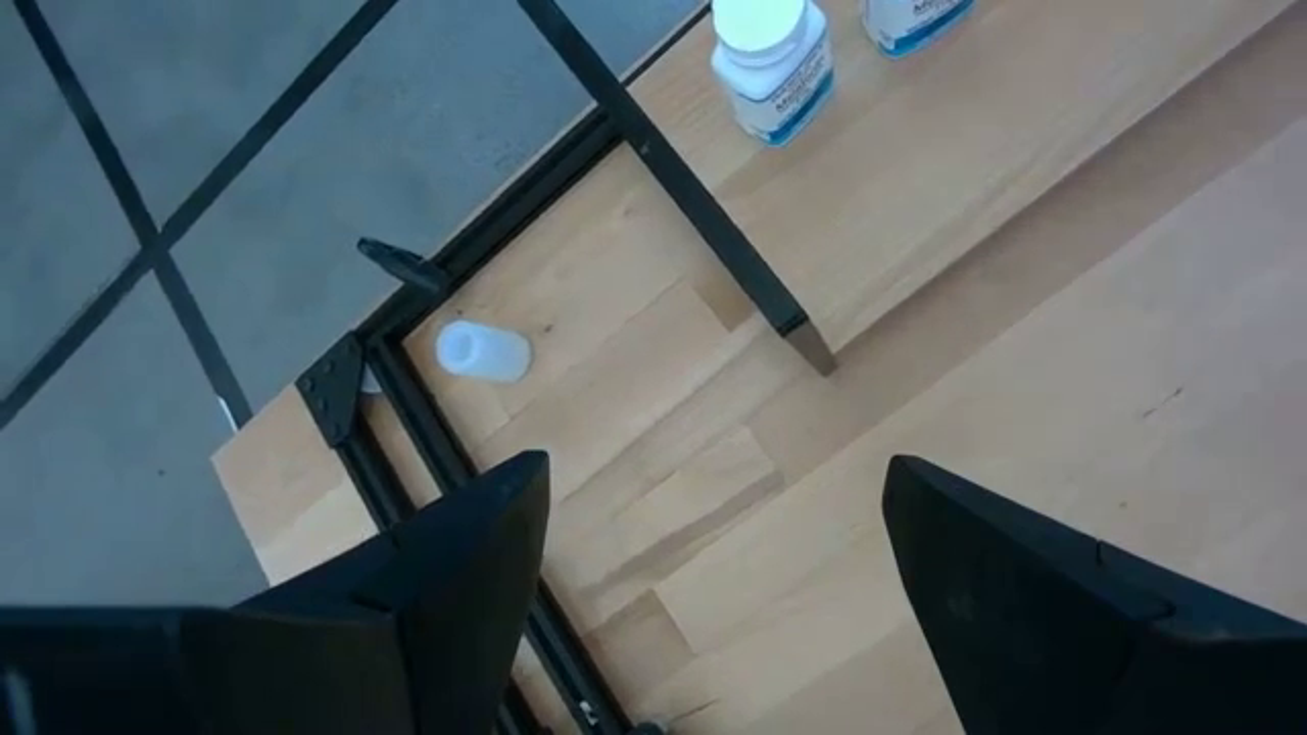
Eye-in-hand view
The breadth of the white bottle seen at <482, 350> is about 1.2 inches.
The range from the camera to the black frame rail seen at <370, 348> is 18.2 inches.
Measured from the camera, the closer of the small whitish medicine bottle seen at <772, 60> and the white bottle seen at <482, 350> is the small whitish medicine bottle.
The real-world distance between the white bottle seen at <482, 350> and the black frame rail seen at <370, 348> is approximately 4.7 inches.
